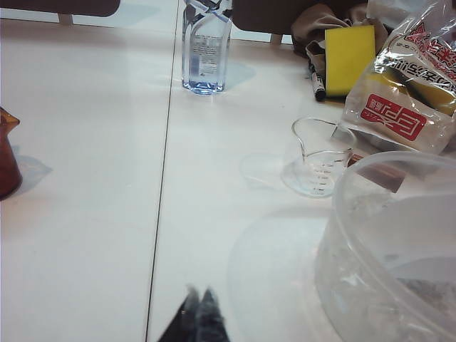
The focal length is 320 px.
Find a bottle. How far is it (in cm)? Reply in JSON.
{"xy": [206, 30], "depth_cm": 39.5}
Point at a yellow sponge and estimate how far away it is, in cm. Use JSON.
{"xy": [350, 45], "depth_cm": 46.9}
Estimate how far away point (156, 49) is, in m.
0.559
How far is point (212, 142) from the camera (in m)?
0.356
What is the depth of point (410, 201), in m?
0.249
